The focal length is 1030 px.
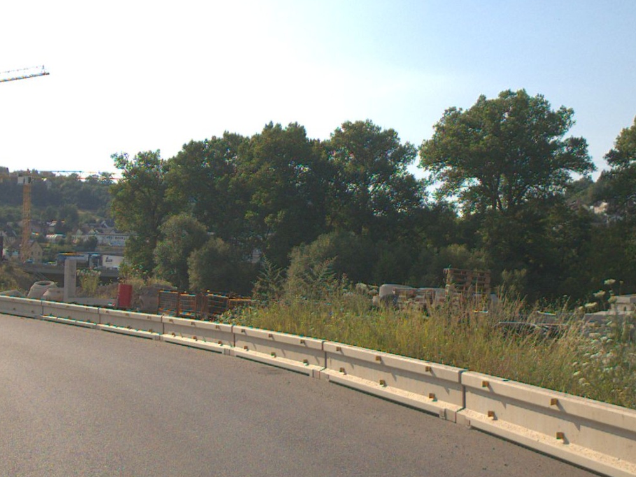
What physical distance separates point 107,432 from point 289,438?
178 cm

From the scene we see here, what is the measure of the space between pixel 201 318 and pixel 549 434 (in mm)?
14126

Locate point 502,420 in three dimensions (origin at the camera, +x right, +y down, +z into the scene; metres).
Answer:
(1.70, 1.61, 9.59)

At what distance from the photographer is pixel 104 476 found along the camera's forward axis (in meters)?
7.51

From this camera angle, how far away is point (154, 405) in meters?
11.4

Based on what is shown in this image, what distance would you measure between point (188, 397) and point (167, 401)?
38 centimetres

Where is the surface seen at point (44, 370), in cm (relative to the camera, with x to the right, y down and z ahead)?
(-411, 190, 1518)

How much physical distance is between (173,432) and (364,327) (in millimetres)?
5085

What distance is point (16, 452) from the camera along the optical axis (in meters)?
8.52

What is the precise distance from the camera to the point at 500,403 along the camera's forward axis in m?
9.71

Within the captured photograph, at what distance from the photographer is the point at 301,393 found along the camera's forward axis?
12.5 metres

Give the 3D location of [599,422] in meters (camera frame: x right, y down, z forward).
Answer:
(2.16, 1.35, 8.04)

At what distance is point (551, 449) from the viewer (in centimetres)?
859

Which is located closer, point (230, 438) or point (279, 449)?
point (279, 449)

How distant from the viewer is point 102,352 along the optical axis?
18.4 m

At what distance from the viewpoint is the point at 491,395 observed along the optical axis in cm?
986

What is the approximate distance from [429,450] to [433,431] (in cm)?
109

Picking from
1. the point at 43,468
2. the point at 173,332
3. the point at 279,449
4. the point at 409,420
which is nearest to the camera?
the point at 43,468

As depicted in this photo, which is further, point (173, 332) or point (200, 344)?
point (173, 332)

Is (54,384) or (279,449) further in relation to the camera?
(54,384)

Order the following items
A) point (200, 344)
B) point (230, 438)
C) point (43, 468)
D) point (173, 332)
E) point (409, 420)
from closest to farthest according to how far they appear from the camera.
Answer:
1. point (43, 468)
2. point (230, 438)
3. point (409, 420)
4. point (200, 344)
5. point (173, 332)

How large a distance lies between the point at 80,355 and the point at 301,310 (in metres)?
3.98

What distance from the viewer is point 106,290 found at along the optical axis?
44883mm
